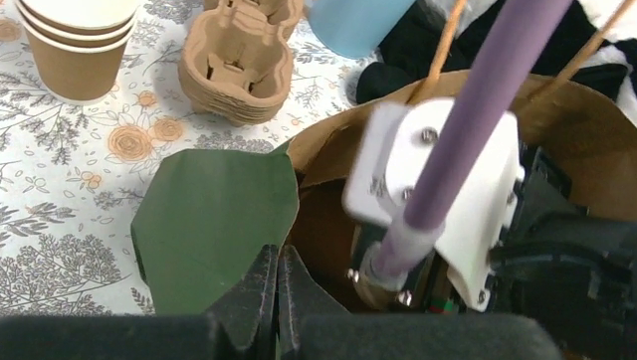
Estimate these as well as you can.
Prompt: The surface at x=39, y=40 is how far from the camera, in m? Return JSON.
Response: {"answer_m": 0.303}

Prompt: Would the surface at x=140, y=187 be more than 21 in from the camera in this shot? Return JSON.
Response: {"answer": false}

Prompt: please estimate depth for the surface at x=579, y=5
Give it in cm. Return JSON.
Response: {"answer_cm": 55.4}

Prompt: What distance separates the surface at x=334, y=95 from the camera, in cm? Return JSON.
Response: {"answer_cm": 55.0}

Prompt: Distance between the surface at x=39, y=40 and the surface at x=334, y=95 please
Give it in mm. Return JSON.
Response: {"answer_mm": 335}

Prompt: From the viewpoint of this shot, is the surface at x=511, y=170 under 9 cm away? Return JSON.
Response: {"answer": false}

